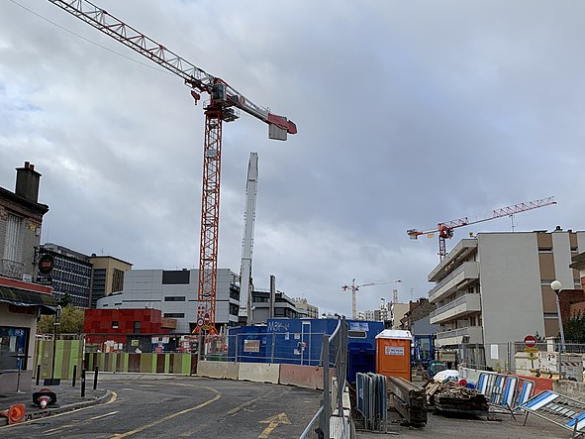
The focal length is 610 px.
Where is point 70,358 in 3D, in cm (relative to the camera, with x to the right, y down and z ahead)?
(-998, 624, 2726)

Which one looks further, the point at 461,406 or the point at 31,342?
the point at 31,342

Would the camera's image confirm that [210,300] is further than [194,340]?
Yes

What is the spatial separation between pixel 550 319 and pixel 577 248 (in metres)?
8.16

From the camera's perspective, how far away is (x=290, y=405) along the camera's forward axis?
726 inches

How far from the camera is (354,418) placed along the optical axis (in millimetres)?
14174

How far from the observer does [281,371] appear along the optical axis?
98.1 ft

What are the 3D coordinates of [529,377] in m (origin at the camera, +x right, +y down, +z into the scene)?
(10.07, 6.71, 26.49)

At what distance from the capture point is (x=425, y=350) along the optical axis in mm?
64046

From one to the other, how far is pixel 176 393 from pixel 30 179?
9.39 metres

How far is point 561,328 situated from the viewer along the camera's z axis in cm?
2676

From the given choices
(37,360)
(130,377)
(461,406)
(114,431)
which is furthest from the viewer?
(130,377)

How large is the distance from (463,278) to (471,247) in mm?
3390

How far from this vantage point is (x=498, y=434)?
15210 mm

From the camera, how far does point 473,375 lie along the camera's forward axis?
99.5ft

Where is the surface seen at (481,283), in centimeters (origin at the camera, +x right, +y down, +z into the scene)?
(1748, 596, 5745)

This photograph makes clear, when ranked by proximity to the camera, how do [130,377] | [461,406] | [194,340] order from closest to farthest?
1. [461,406]
2. [130,377]
3. [194,340]

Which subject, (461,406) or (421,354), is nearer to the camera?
(461,406)

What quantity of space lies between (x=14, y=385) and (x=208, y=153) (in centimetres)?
5612

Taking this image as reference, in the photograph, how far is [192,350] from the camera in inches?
1933

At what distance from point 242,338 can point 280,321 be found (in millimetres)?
3459

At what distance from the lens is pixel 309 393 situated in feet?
77.2

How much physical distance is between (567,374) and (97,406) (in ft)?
58.7
